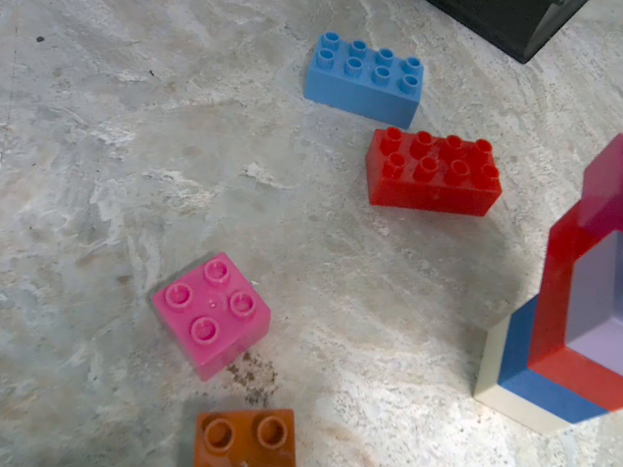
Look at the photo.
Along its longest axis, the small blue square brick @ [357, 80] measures 6.3 cm.
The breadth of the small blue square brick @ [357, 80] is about 3.5 cm.
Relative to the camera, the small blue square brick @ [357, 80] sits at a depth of 23.0 cm.
